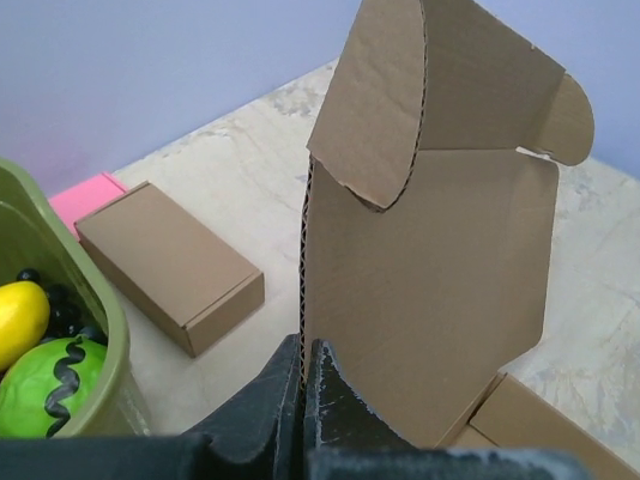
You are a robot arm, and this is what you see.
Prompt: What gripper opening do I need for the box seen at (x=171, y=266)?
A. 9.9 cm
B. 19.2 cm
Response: A. 9.9 cm

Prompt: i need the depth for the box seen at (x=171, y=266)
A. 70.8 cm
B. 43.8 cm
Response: B. 43.8 cm

